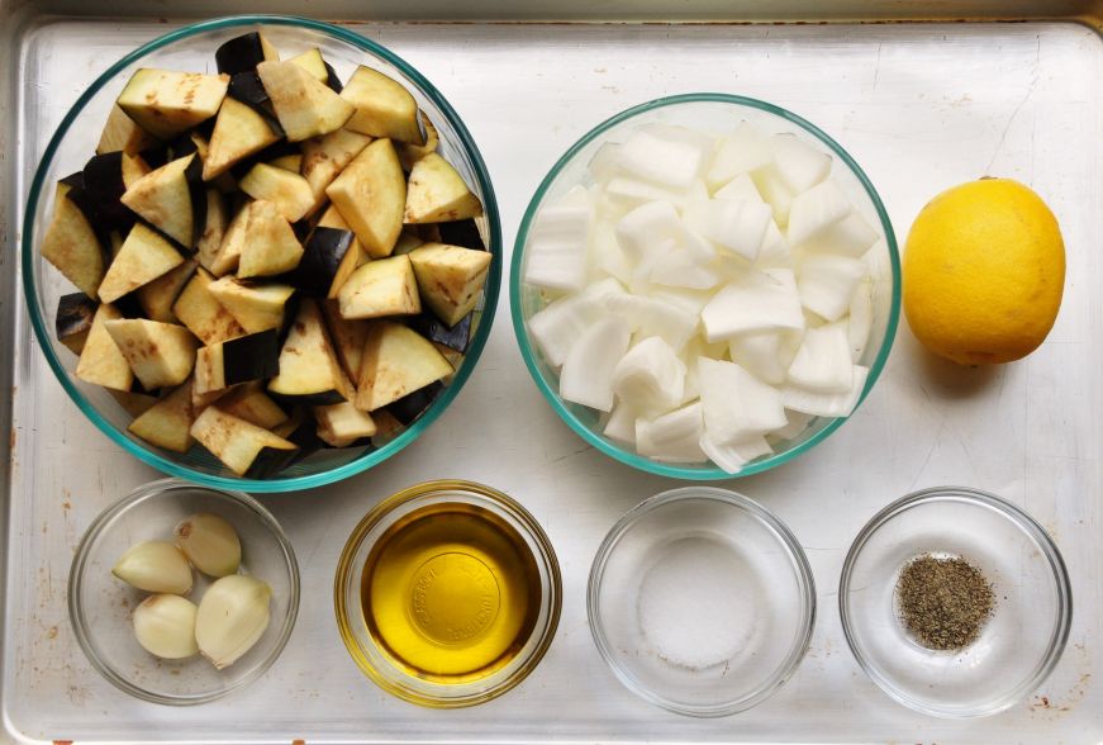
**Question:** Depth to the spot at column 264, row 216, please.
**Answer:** 543 millimetres from the camera.

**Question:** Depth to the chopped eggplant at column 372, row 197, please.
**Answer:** 558 millimetres from the camera.

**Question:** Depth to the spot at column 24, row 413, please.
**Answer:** 650 millimetres from the camera.

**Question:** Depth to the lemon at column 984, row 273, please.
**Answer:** 595 millimetres from the camera.

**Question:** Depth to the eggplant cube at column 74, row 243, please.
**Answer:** 568 millimetres from the camera.

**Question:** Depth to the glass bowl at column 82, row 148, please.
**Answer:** 603 millimetres from the camera.

